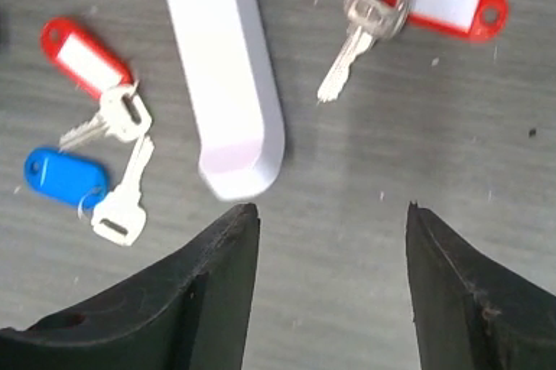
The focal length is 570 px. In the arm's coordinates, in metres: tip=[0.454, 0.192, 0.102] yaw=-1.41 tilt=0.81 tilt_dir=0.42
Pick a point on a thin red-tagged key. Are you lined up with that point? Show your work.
Thin red-tagged key: at (68, 44)
Going straight down, the gripper lands at: (387, 174)
Offset right in the picture ≈ -0.140 m
Offset up in the picture ≈ 0.055 m
Picture right, in the arm's axes = (cos(yaw), sin(yaw)) = (cos(-1.41), sin(-1.41)) = (0.160, -0.987)
Picture up, in the arm's axes = (-sin(yaw), cos(yaw)) = (0.987, 0.160)
Move = offset right · picture right + offset up · picture up = -0.140 · (0.160, -0.987) + 0.055 · (0.987, 0.160) = (0.032, 0.147) m
Target = tip + move = (0.454, 0.192) + (0.032, 0.147) = (0.486, 0.339) m
Distance to move = √(0.032² + 0.147²) = 0.150 m
Lined up (within 0.02 m)? 0.150 ≥ 0.02, so no
